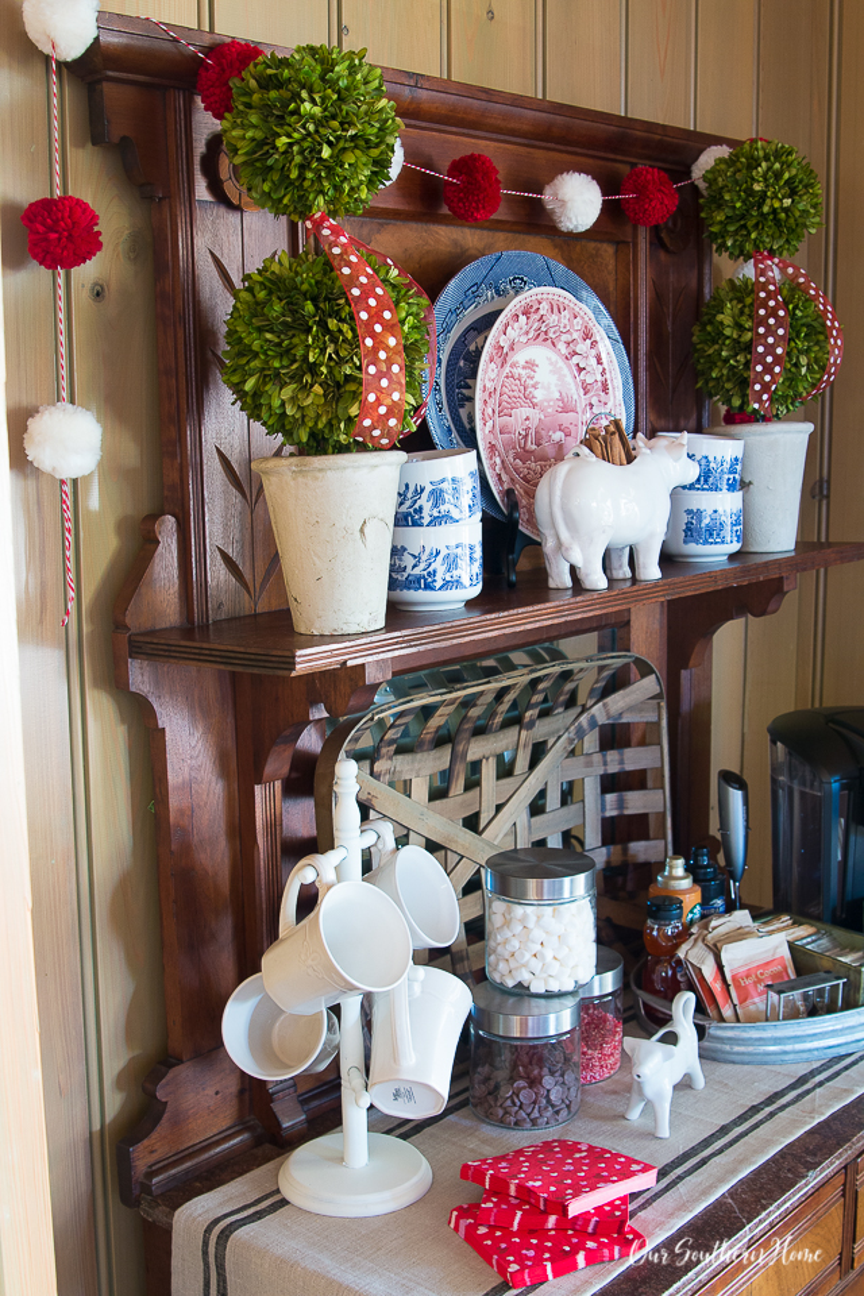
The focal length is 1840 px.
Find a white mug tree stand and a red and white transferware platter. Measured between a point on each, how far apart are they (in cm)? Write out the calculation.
White mug tree stand: at (353, 1149), depth: about 160.7 cm
Red and white transferware platter: at (542, 390), depth: about 187.6 cm
Difference in the image plane: about 72.3 cm
Depth difference = 187.6 - 160.7 = 26.9 cm
Total distance = sqrt(difference in the image plane^2 + depth difference^2) = sqrt(72.3^2 + 26.9^2) = 77.1 cm
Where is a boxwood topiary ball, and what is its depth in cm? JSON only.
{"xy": [313, 350], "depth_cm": 146.1}
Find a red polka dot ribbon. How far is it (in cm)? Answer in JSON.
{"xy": [371, 334], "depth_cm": 146.5}
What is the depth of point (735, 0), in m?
2.313
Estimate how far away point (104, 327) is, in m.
1.574
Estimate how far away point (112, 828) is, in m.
1.627
